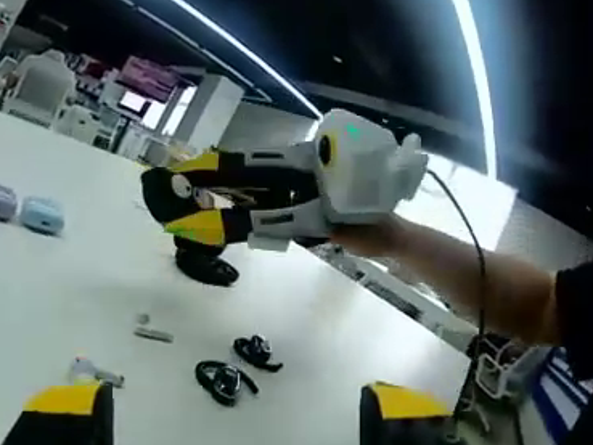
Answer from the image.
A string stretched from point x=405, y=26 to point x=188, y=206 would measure 3.15 m.
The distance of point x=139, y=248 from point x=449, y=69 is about 3.47 m.
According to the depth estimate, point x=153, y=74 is 2.81 m from the camera.
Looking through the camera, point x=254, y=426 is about 0.19 m away.
